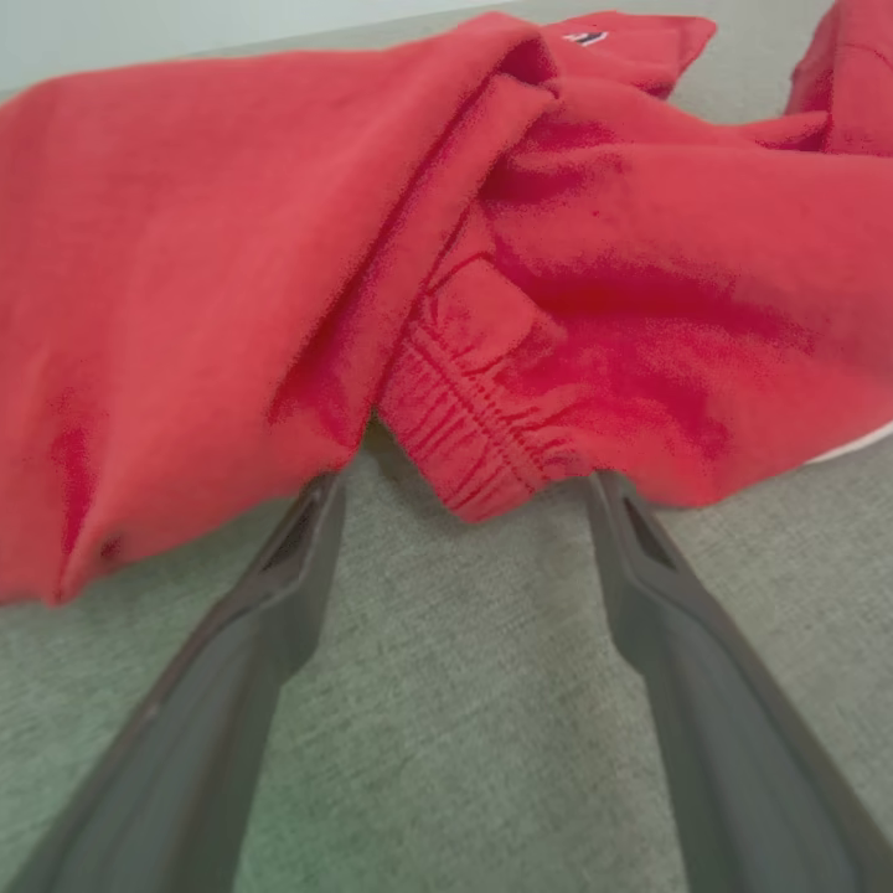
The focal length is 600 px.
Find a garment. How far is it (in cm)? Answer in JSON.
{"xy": [96, 299], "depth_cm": 10.2}
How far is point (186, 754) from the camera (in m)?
0.061
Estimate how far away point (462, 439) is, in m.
0.115
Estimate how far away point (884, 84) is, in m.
0.172
